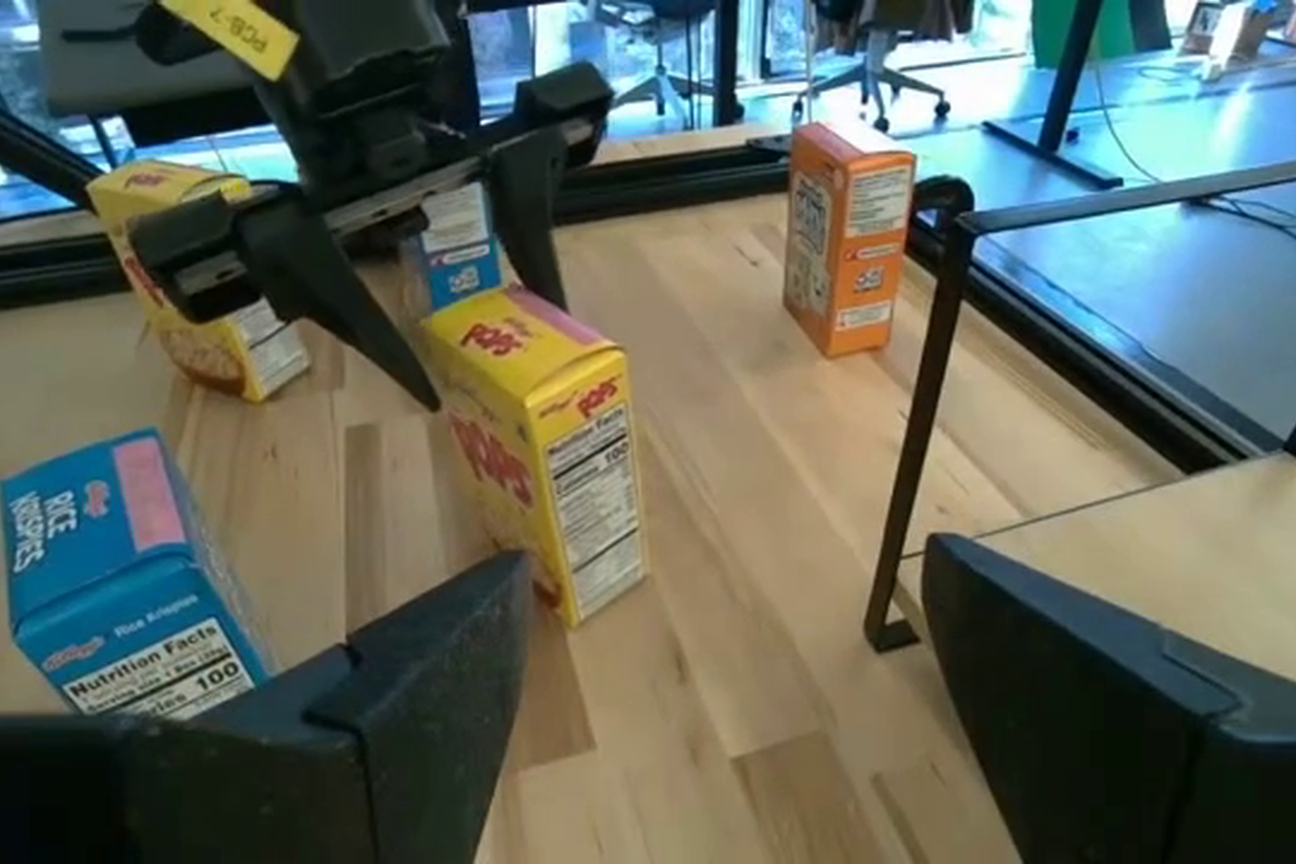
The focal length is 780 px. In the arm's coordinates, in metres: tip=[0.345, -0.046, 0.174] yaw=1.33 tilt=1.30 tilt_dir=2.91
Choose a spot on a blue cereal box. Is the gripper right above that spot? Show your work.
Blue cereal box: pixel (128, 610)
Going straight down, the gripper lands: below the picture
Error right in the picture ~ -0.146 m
Error up in the picture ~ 0.054 m
Picture right, in the arm's axes = (cos(yaw), sin(yaw)) = (cos(1.33), sin(1.33)) = (0.238, 0.971)
Picture up, in the arm's axes = (-sin(yaw), cos(yaw)) = (-0.971, 0.238)
Move = error right * picture right + error up * picture up = -0.146 * (0.238, 0.971) + 0.054 * (-0.971, 0.238) = (-0.087, -0.129) m
Target = tip + move = (0.345, -0.046) + (-0.087, -0.129) = (0.258, -0.175) m
Length of the move = sqrt((-0.087)**2 + (-0.129)**2) = 0.156 m
Lined up (within 0.02 m)? 0.156 >= 0.02, so no
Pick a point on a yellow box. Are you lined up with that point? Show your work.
Yellow box: pixel (529, 368)
Going straight down, the gripper lands: below the picture
Error right in the picture ~ -0.055 m
Error up in the picture ~ 0.149 m
Picture right, in the arm's axes = (cos(yaw), sin(yaw)) = (cos(1.33), sin(1.33)) = (0.238, 0.971)
Picture up, in the arm's axes = (-sin(yaw), cos(yaw)) = (-0.971, 0.238)
Move = error right * picture right + error up * picture up = -0.055 * (0.238, 0.971) + 0.149 * (-0.971, 0.238) = (-0.158, -0.018) m
Target = tip + move = (0.345, -0.046) + (-0.158, -0.018) = (0.187, -0.064) m
Length of the move = sqrt((-0.158)**2 + (-0.018)**2) = 0.159 m
Lined up (within 0.02 m)? 0.159 >= 0.02, so no
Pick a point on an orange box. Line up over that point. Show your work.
Orange box: pixel (853, 169)
Going straight down, the gripper lands: below the picture
Error right in the picture ~ 0.091 m
Error up in the picture ~ 0.335 m
Picture right, in the arm's axes = (cos(yaw), sin(yaw)) = (cos(1.33), sin(1.33)) = (0.238, 0.971)
Picture up, in the arm's axes = (-sin(yaw), cos(yaw)) = (-0.971, 0.238)
Move = error right * picture right + error up * picture up = 0.091 * (0.238, 0.971) + 0.335 * (-0.971, 0.238) = (-0.304, 0.168) m
Target = tip + move = (0.345, -0.046) + (-0.304, 0.168) = (0.041, 0.122) m
Length of the move = sqrt((-0.304)**2 + 0.168**2) = 0.347 m
Already lined up (within 0.02 m)? 0.347 >= 0.02, so no
